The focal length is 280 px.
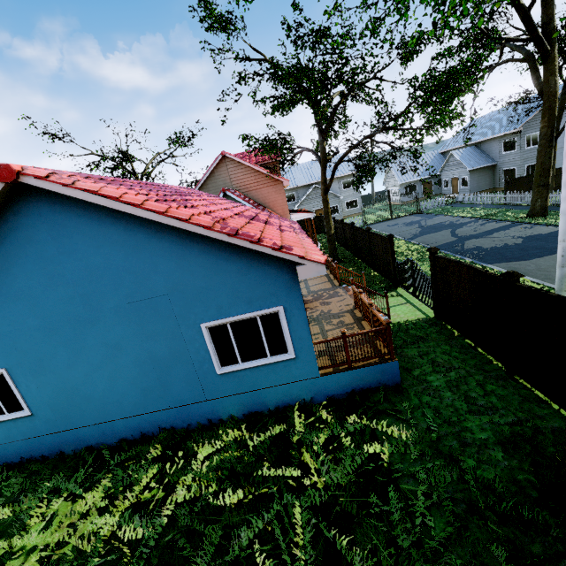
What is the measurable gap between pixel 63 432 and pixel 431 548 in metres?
8.72

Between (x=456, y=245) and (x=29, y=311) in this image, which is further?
(x=456, y=245)

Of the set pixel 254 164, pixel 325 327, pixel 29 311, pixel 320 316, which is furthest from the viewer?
pixel 254 164

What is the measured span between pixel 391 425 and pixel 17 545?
317 inches

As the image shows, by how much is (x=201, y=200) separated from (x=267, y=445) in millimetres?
7912

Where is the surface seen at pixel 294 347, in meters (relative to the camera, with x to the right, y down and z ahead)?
(0.27, 1.58, 6.97)

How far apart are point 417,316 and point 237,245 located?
25.5 feet

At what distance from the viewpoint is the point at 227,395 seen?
24.1 ft

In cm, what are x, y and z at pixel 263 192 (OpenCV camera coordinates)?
(-162, -737, 2302)

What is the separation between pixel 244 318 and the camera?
22.1 ft

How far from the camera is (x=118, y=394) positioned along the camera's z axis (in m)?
7.25

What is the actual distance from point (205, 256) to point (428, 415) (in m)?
6.03

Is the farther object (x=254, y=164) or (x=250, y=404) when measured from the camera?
(x=254, y=164)

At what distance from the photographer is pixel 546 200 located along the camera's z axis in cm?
1934

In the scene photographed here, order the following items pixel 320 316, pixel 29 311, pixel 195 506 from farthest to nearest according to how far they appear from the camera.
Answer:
pixel 320 316, pixel 29 311, pixel 195 506

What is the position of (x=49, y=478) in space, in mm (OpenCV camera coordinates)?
(-5909, 4926, 7148)

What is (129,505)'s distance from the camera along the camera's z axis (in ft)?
20.0

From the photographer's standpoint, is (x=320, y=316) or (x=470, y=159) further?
(x=470, y=159)

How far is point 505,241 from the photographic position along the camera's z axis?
16875 millimetres

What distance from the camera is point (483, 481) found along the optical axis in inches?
189

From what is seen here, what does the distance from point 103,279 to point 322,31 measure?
13733 millimetres

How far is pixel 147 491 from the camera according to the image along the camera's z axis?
5.97 m

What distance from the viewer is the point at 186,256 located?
6273 millimetres
